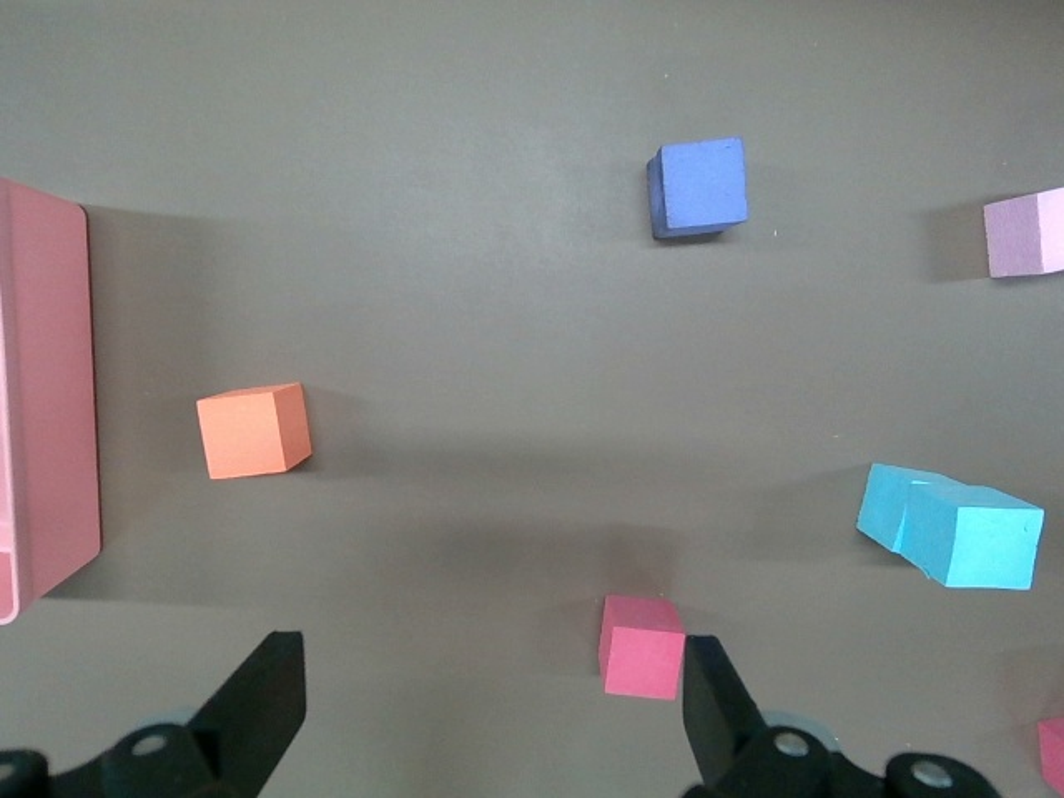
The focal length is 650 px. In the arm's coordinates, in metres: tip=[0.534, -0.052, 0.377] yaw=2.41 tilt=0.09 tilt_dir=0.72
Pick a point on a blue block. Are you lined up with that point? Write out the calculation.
Blue block: at (695, 178)
Going straight down, the gripper lands at: (530, 399)
Error right in the image ≈ 0.123 m
Error up in the image ≈ 0.168 m
Image right, in the arm's axes = (cos(yaw), sin(yaw)) = (cos(2.41), sin(2.41)) = (-0.744, 0.668)
Image up, in the arm's axes = (-sin(yaw), cos(yaw)) = (-0.668, -0.744)
Move = error right · image right + error up · image up = 0.123 · (-0.744, 0.668) + 0.168 · (-0.668, -0.744) = (-0.204, -0.043) m
Target = tip + move = (0.534, -0.052) + (-0.204, -0.043) = (0.330, -0.095) m
Length of the move = √((-0.204)² + (-0.043)²) = 0.208 m
Lined up (within 0.02 m)? 0.208 ≥ 0.02, so no
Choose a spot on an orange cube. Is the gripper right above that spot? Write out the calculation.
Orange cube: at (253, 428)
Going straight down, the gripper lands at: (530, 399)
Error right in the image ≈ -0.207 m
Error up in the image ≈ -0.007 m
Image right, in the arm's axes = (cos(yaw), sin(yaw)) = (cos(2.41), sin(2.41)) = (-0.744, 0.668)
Image up, in the arm's axes = (-sin(yaw), cos(yaw)) = (-0.668, -0.744)
Move = error right · image right + error up · image up = -0.207 · (-0.744, 0.668) + (-0.007) · (-0.668, -0.744) = (0.159, -0.133) m
Target = tip + move = (0.534, -0.052) + (0.159, -0.133) = (0.693, -0.185) m
Length of the move = √(0.159² + (-0.133)²) = 0.207 m
Lined up (within 0.02 m)? 0.207 ≥ 0.02, so no
